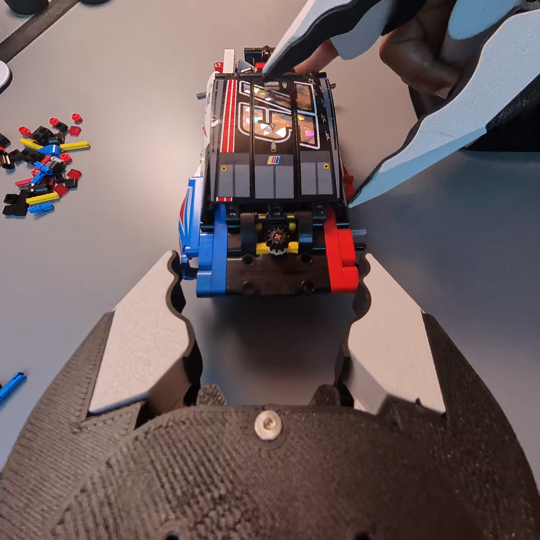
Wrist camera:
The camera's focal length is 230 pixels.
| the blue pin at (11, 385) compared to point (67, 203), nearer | The blue pin at (11, 385). |
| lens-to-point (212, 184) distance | 0.122 metres. |
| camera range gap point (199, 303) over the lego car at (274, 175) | 0.041 metres. |
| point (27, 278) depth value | 0.168 metres. |
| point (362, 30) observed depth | 0.130 metres. |
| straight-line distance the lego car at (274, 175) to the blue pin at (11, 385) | 0.206 metres. |
